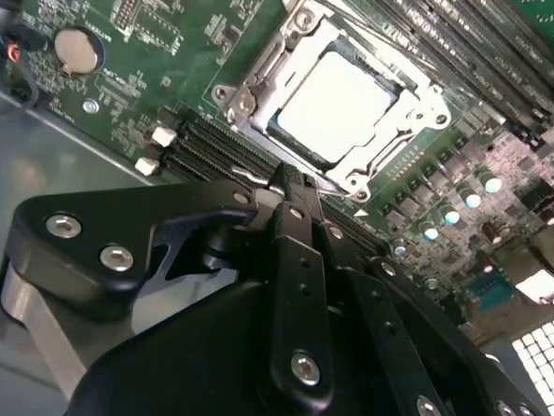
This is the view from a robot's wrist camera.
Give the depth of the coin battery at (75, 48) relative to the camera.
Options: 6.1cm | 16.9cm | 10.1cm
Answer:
16.9cm
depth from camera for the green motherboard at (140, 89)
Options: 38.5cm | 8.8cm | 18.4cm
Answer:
18.4cm
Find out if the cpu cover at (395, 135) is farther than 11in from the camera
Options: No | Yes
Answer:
No
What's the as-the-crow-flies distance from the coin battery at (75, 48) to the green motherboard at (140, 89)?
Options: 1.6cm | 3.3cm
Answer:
3.3cm
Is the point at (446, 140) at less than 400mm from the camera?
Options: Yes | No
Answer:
Yes
